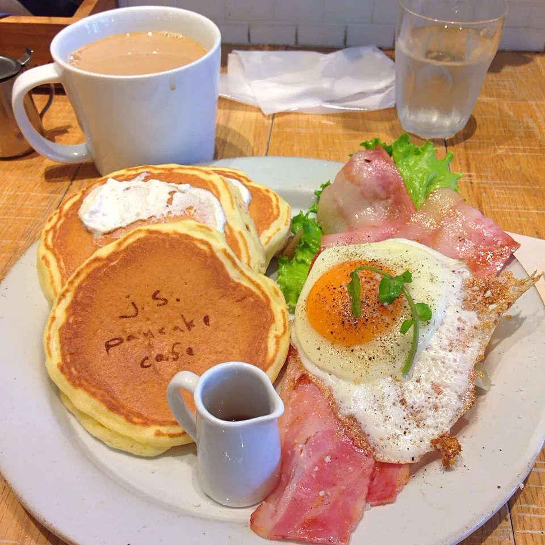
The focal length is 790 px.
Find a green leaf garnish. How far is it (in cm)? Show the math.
Location: (301, 254)
Endpoints: (288, 306), (323, 183)
Apparent size = √((323 - 288)² + (306 - 183)²) = 128 px
Actual size ≈ 6.7 cm
Distance from the camera = focal length × actual size / apparent size = 790 × 6.7 / 128 = 41.4 cm
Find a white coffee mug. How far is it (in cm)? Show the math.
Location: (131, 98)
Endpoints: (13, 110), (218, 83)
Apparent size = √((218 - 13)² + (110 - 83)²) = 207 px
Actual size ≈ 11.4 cm
Distance from the camera = focal length × actual size / apparent size = 790 × 11.4 / 207 = 43.5 cm
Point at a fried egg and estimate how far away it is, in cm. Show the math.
Location: (386, 348)
Endpoints: (355, 246), (428, 450)
Apparent size = √((428 - 355)² + (450 - 246)²) = 217 px
Actual size ≈ 9.9 cm
Distance from the camera = focal length × actual size / apparent size = 790 × 9.9 / 217 = 36.0 cm
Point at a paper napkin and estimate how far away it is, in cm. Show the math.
Location: (310, 80)
Endpoints: (221, 80), (393, 80)
Apparent size = 393 - 221 = 172 px
Actual size ≈ 12.5 cm
Distance from the camera = focal length × actual size / apparent size = 790 × 12.5 / 172 = 57.4 cm
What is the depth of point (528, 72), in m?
0.598
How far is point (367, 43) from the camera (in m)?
0.615
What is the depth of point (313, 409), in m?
0.353
